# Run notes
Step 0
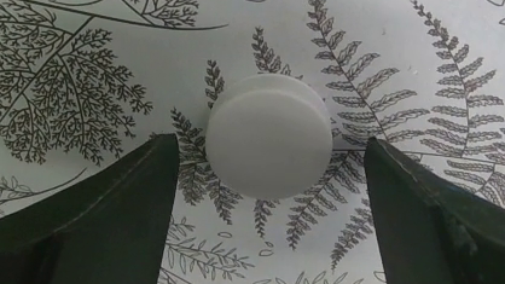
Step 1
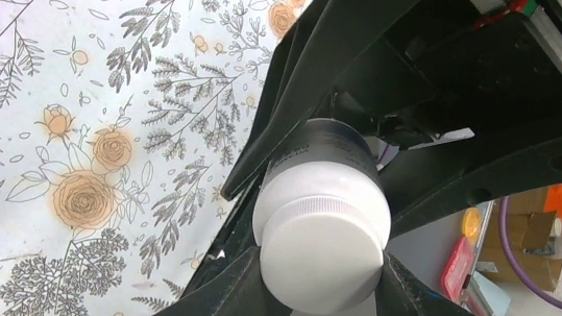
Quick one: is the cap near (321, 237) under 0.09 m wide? yes
